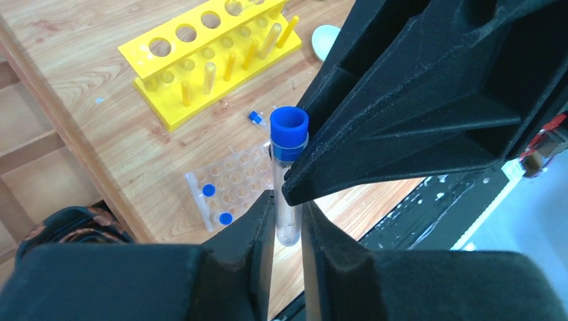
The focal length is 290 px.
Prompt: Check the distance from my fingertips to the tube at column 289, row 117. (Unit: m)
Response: 0.063 m

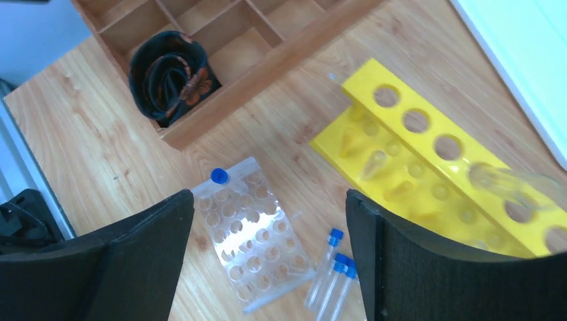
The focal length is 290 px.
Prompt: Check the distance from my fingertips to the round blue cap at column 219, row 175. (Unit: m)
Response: 0.108 m

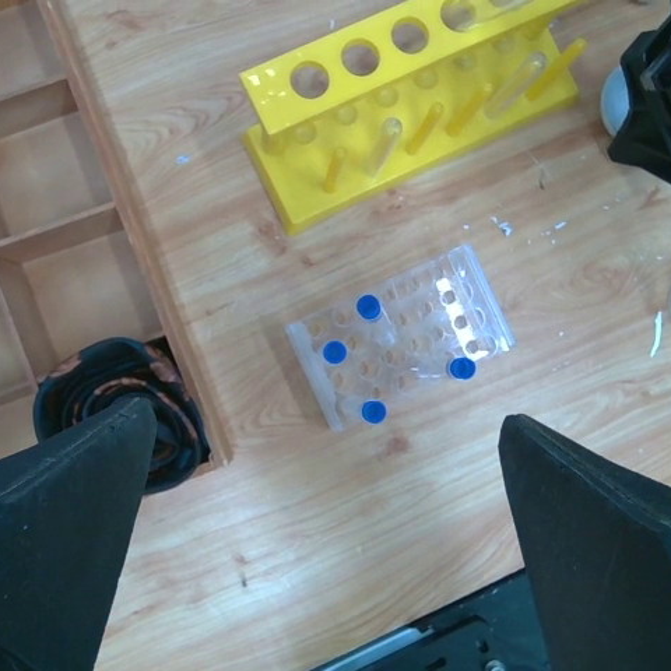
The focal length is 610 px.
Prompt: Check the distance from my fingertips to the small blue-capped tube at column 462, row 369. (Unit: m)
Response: 0.208 m

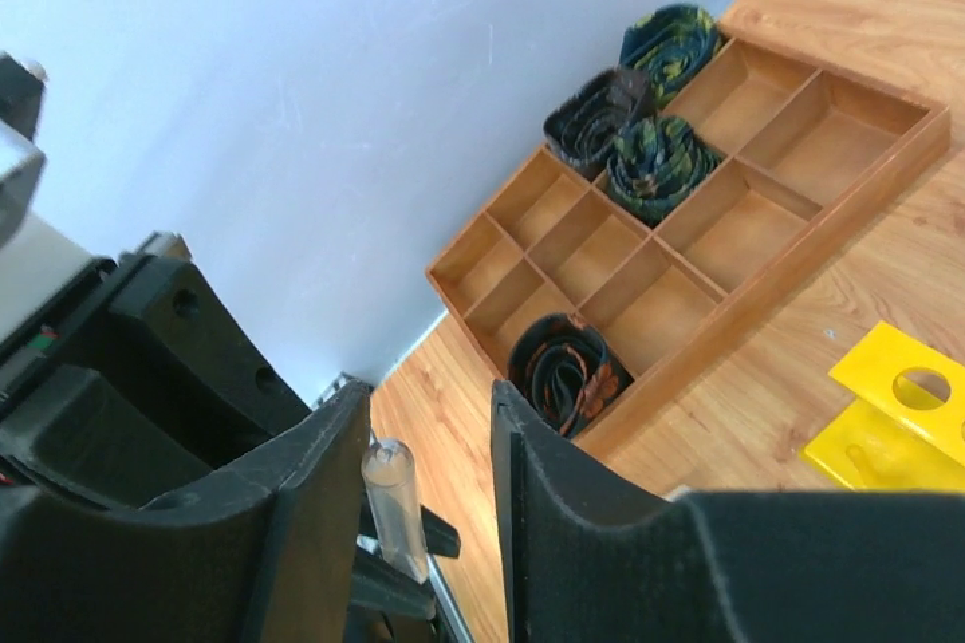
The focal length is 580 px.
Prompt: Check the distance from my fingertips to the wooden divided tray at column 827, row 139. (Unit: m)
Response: 0.441 m

